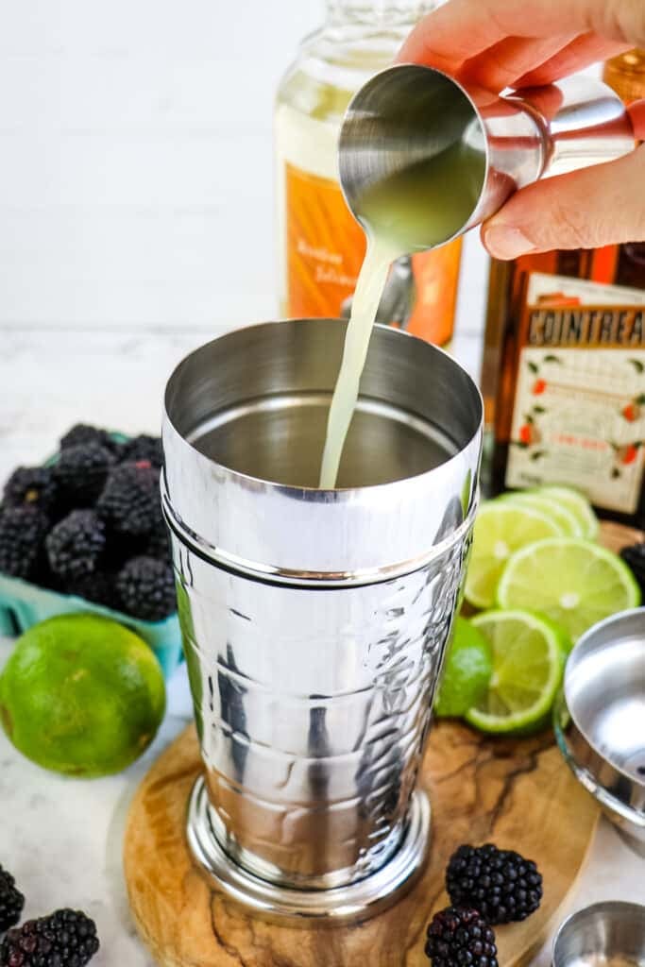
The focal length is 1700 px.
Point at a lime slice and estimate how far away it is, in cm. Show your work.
Location: (568, 583)
Endpoints: (501, 575), (639, 591)
Span in pixels = sqrt((639 - 501)^2 + (591 - 575)^2) = 139 px
True span ≈ 4.7 cm
Depth = focal length * true span / span in pixels = 1700 * 4.7 / 139 = 57.5 cm
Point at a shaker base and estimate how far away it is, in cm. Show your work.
Location: (311, 900)
Endpoints: (200, 865), (415, 877)
Span in pixels = sqrt((415 - 200)^2 + (877 - 865)^2) = 215 px
True span ≈ 6.4 cm
Depth = focal length * true span / span in pixels = 1700 * 6.4 / 215 = 50.6 cm
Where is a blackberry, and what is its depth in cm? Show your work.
Location: (494, 882)
Endpoints: (448, 865), (540, 899)
Span in pixels = sqrt((540 - 448)^2 + (899 - 865)^2) = 98 px
True span ≈ 2.8 cm
Depth = focal length * true span / span in pixels = 1700 * 2.8 / 98 = 48.6 cm
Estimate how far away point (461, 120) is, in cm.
48.6
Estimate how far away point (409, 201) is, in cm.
49.7
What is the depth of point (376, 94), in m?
0.47
